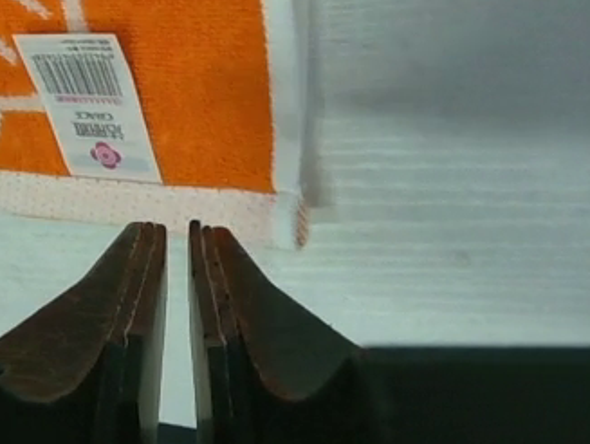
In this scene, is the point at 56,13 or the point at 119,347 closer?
the point at 119,347

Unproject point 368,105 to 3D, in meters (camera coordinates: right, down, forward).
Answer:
(0.017, -0.028, 0.171)

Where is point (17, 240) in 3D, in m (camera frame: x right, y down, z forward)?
(-0.097, 0.007, 0.239)

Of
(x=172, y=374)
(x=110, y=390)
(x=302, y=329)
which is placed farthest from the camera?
(x=172, y=374)

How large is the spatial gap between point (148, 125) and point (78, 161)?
3.2 centimetres

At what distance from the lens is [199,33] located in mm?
165

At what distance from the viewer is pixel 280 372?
7.3 cm

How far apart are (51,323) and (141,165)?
0.386 feet

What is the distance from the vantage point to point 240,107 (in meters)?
0.176

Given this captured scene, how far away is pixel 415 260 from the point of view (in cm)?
19.7

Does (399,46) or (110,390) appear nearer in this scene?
(110,390)

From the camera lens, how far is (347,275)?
8.16 inches

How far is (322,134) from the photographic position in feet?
0.588

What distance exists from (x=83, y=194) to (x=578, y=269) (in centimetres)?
13.7

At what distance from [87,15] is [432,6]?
0.270 ft

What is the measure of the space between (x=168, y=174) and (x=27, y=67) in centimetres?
4.9

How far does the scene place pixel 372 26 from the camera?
0.157 meters

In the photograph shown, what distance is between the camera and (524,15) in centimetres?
14.9

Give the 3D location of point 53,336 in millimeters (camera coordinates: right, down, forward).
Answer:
(-29, 14, 83)

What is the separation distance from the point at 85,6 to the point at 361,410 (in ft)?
0.507

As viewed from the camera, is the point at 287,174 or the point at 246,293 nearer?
the point at 246,293

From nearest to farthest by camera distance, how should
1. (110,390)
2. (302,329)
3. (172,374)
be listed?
(110,390)
(302,329)
(172,374)

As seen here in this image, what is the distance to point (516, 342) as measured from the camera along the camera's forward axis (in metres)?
0.207
